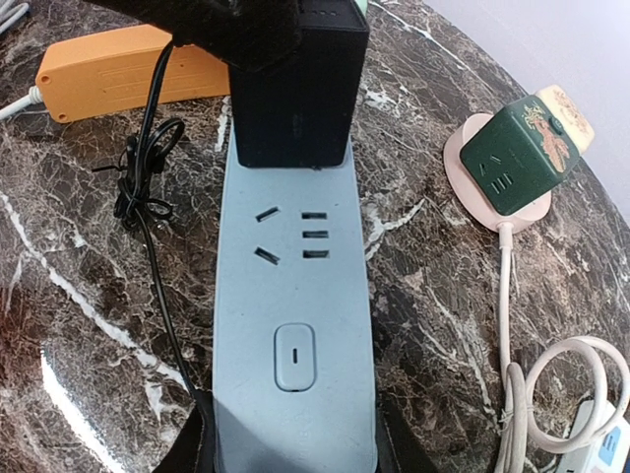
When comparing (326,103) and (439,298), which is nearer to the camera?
(326,103)

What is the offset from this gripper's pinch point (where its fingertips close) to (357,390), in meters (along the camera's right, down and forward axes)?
(0.013, -0.012, -0.012)

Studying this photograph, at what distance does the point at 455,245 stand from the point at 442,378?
0.302ft

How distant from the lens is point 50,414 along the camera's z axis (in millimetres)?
124

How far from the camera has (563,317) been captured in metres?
0.227

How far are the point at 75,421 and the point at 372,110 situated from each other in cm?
28.7

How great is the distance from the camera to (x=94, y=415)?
0.432ft

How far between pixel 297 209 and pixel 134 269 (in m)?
0.113

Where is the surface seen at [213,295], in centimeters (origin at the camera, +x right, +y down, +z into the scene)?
(-4.9, 3.1, 17.2)

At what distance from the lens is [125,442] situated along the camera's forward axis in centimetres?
13.1

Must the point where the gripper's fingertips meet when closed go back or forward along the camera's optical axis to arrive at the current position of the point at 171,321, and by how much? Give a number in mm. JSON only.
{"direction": "forward", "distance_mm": 67}

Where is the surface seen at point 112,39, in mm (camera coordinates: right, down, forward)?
(-119, -121, 159)

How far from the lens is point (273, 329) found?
0.087 metres

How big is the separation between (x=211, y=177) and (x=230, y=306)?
0.126 meters

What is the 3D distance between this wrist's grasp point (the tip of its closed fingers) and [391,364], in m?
0.101

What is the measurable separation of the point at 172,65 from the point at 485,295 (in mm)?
259

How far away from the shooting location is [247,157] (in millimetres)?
101

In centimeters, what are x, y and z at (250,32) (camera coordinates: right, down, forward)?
(-1.1, -4.2, 6.0)

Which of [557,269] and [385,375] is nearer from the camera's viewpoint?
[385,375]

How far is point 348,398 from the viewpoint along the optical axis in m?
0.080

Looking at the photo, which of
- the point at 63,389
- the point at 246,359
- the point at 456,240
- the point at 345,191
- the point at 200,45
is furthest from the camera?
the point at 456,240

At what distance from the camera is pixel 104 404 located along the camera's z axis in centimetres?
13.6

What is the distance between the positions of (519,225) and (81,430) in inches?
12.28

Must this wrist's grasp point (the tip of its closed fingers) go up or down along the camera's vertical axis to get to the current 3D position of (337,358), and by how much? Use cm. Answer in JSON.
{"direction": "up", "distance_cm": 2.0}

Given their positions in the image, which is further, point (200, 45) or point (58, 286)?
point (58, 286)

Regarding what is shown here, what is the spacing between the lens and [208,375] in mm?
155

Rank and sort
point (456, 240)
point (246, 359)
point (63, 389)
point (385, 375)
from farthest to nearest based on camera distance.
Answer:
point (456, 240), point (385, 375), point (63, 389), point (246, 359)
